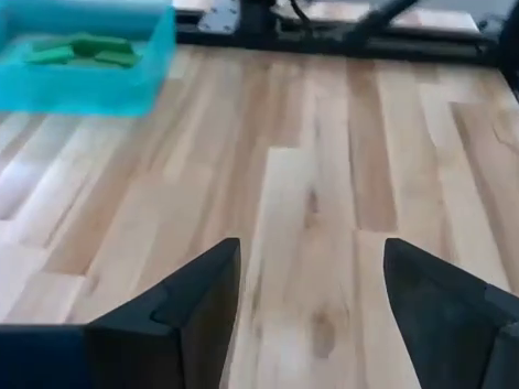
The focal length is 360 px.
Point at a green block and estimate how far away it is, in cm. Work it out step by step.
Position in the image: (56, 56)
Opposite edges: (29, 55), (74, 55)
Size in the image = 74 - 29 = 45 px
True size: about 6.0 cm
Depth = focal length * true size / size in the image = 360 * 6.0 / 45 = 48.0 cm
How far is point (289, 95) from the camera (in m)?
0.460
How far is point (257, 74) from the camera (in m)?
0.489
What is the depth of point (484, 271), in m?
0.306
